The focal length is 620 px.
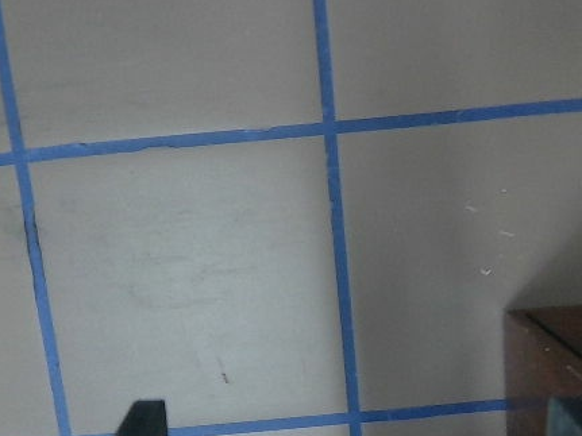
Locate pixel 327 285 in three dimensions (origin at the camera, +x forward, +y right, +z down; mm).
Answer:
(495, 29, 54)

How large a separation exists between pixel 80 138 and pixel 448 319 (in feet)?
1.06

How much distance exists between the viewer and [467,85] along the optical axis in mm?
479

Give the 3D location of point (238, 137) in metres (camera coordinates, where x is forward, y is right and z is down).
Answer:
(0.486, -0.041, -0.063)

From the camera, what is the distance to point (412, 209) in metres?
0.49

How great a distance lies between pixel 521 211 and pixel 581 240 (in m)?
0.05

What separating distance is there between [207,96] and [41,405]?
283 mm

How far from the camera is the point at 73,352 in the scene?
50.4cm

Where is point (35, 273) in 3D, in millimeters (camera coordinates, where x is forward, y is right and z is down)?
(498, -202, 44)

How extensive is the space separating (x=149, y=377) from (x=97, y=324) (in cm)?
5.9

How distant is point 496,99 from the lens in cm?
47.9

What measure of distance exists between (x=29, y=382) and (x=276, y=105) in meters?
0.30

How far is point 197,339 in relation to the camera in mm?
502

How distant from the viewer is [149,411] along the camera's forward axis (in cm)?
13.9

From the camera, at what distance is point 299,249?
493mm

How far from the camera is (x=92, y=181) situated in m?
0.49

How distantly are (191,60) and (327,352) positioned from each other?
25.4 cm

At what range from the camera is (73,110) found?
485 mm
